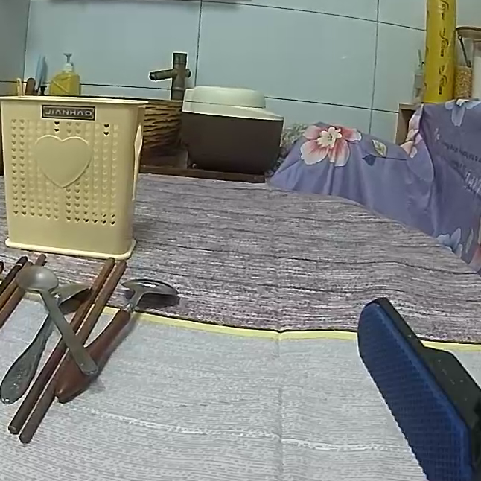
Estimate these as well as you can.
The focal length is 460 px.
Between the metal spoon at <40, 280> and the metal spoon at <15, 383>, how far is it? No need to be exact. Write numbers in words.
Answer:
fourteen centimetres
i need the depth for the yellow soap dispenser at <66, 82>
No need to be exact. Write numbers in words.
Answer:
one hundred forty-two centimetres
